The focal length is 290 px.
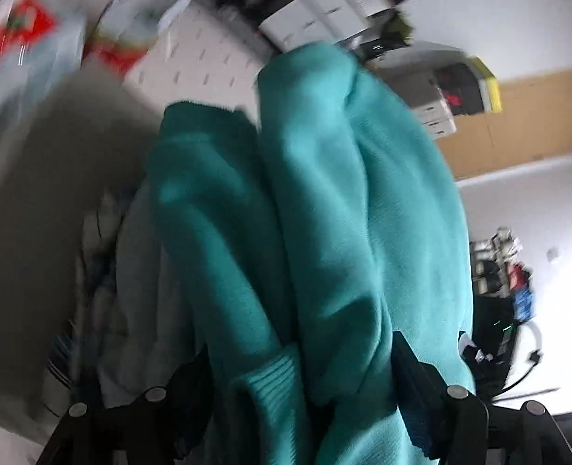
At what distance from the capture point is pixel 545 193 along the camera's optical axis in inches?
63.69

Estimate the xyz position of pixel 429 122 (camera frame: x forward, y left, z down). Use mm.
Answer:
(1273, -717, -584)

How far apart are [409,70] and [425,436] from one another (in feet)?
6.30

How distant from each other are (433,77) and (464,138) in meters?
0.66

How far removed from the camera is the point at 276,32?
1087 mm

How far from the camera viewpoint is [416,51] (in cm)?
135.7

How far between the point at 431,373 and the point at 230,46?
4.104 ft

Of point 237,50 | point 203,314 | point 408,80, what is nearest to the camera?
point 203,314

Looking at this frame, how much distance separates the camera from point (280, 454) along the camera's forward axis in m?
0.06

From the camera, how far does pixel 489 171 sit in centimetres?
191.3

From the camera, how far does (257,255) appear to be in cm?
9.0

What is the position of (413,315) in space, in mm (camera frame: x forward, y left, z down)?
(105, -52, 33)

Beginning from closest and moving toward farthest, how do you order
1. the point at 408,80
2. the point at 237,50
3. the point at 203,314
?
the point at 203,314 < the point at 237,50 < the point at 408,80

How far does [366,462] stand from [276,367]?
0.04 m

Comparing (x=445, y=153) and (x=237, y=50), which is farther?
(x=445, y=153)

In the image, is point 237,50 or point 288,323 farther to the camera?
point 237,50

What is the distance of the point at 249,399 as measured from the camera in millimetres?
70

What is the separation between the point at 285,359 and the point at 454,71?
1844 millimetres

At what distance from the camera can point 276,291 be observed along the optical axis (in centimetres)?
8.8

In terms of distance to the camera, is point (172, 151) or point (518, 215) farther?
point (518, 215)

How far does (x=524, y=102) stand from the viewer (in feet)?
4.41

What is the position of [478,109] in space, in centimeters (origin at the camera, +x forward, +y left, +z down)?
(122.1, -102.8, -71.3)

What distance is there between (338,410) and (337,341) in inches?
0.90
